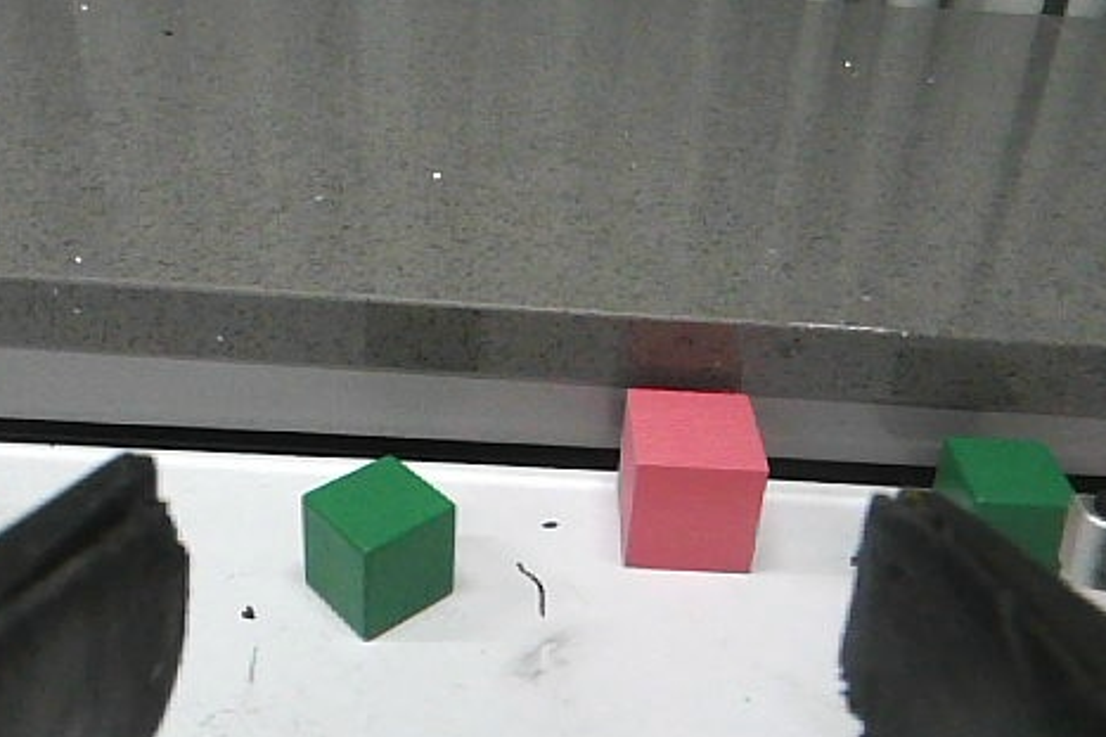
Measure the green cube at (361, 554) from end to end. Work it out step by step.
Physical span ~ 7.5 cm
Opposite edges: (307, 581), (454, 508)
Apparent span = sqrt((454 - 307)**2 + (581 - 508)**2) = 164 px
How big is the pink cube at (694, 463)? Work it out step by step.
Physical span ~ 8.2 cm
Opposite edges: (688, 569), (698, 394)
Apparent span = sqrt((698 - 688)**2 + (569 - 394)**2) = 175 px
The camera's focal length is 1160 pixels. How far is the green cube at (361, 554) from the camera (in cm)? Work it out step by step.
Distance from the camera = focal length * physical span / apparent span = 1160 * 7.5 / 164 = 53.0 cm
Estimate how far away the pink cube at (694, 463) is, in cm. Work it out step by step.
Distance from the camera = focal length * physical span / apparent span = 1160 * 8.2 / 175 = 54.4 cm
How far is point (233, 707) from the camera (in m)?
0.463
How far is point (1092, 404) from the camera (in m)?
0.586
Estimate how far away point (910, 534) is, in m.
0.093
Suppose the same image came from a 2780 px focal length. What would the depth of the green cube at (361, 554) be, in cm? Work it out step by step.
Distance from the camera = focal length * physical span / apparent span = 2780 * 7.5 / 164 = 127.1 cm
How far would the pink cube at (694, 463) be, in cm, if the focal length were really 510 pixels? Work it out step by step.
Distance from the camera = focal length * physical span / apparent span = 510 * 8.2 / 175 = 23.9 cm
